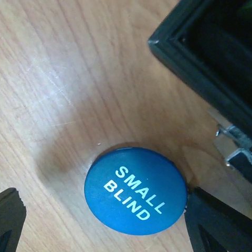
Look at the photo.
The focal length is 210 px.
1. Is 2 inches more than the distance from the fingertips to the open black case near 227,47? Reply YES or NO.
NO
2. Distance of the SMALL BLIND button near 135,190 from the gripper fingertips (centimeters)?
1.5 centimeters
